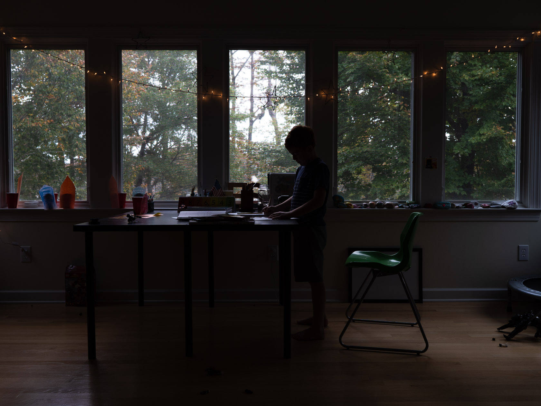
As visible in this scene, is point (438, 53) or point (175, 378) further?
point (438, 53)

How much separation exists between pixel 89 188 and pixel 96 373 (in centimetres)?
180

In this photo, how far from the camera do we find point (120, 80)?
348cm

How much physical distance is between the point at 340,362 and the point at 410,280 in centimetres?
153

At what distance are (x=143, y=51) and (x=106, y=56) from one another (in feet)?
1.00

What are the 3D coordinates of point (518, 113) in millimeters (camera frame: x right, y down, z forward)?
(2184, -788, 3673)

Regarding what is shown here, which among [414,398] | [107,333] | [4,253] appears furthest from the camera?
[4,253]

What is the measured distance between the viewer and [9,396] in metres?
1.87

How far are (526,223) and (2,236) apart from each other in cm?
450

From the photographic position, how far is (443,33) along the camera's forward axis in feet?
11.6

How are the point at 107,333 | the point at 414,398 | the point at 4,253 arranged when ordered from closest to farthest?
the point at 414,398 < the point at 107,333 < the point at 4,253

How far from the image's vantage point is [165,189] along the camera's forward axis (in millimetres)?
3547

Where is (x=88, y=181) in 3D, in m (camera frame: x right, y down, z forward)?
(-1.57, -0.18, 3.49)

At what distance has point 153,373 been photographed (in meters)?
2.12

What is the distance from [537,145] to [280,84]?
2.27 meters

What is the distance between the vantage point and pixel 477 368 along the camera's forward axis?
2.23m

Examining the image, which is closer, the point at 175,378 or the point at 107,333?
the point at 175,378

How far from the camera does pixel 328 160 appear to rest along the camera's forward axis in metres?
3.55

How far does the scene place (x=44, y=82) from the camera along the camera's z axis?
3466 millimetres

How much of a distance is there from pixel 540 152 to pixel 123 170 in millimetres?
3603

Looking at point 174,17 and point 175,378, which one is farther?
point 174,17

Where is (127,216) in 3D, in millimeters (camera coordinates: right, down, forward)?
(-859, 79, 2437)

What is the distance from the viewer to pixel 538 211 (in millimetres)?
3575
